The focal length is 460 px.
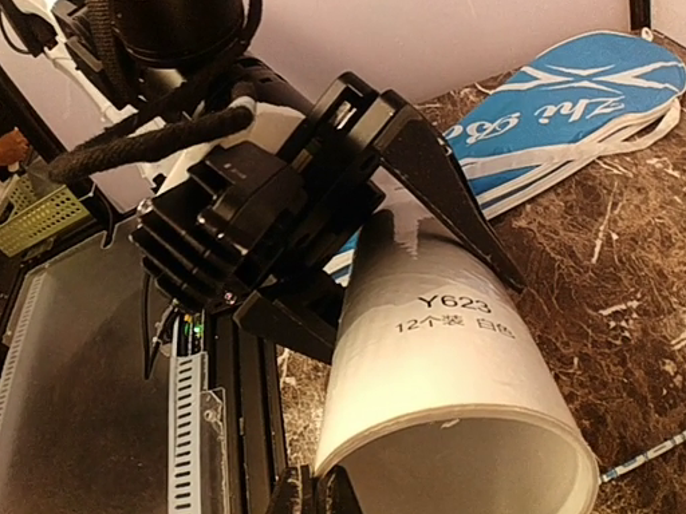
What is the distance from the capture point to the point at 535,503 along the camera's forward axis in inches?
4.05

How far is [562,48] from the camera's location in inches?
23.35

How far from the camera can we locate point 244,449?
1.279ft

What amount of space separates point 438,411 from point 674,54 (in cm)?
75.9

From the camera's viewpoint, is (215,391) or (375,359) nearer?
(375,359)

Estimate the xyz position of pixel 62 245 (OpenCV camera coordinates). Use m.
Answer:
(-0.530, -0.021, 0.758)

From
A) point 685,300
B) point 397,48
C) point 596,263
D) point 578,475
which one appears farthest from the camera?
point 397,48

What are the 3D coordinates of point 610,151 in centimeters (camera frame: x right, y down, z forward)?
(30.1, -11.6, 44.7)

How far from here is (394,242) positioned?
0.560ft

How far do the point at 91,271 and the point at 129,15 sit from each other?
630 mm

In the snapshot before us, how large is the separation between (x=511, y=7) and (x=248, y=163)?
27.20 inches

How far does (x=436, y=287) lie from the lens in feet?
0.418

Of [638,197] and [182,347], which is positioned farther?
[182,347]

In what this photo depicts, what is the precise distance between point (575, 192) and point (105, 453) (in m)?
0.586

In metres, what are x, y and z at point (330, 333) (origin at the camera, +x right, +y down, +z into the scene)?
(-0.005, 0.032, 0.188)

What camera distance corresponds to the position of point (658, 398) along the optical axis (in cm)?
29.2

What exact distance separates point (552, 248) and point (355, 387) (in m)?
0.382

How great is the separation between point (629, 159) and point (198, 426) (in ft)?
1.786

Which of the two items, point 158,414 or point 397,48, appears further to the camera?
point 397,48

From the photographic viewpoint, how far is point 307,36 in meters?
0.598

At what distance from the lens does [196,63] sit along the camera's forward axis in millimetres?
168

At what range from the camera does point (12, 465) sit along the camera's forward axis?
17.92 inches

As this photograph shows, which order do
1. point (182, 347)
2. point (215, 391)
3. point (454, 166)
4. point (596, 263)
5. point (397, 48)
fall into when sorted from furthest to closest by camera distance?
point (397, 48) > point (182, 347) > point (215, 391) > point (596, 263) > point (454, 166)
